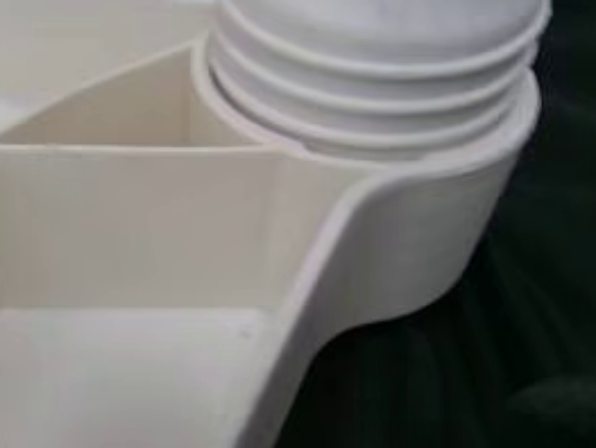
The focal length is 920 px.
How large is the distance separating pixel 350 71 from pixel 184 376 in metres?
0.061

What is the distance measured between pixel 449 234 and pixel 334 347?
0.034 m

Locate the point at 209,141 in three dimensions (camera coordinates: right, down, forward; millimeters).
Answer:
(-17, -15, 172)

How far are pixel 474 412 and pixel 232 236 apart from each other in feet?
0.186

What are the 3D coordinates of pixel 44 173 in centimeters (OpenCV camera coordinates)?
(-4.4, -0.9, 15.6)

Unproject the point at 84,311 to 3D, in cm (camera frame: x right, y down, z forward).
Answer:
(-4.2, 1.7, 17.6)

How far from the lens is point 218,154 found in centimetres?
15.8

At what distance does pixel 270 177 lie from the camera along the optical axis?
0.530 ft

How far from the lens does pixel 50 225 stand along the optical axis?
0.534 ft

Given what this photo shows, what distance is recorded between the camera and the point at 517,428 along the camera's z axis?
0.098m

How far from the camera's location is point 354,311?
180mm

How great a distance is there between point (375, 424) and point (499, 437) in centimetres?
7.0

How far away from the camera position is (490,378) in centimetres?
18.1

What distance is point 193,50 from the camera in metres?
0.178

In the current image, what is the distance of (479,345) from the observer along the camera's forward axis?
7.37 inches

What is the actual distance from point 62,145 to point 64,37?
5.9 cm

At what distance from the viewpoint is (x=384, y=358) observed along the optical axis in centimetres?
18.7

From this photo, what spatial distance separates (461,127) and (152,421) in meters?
0.073
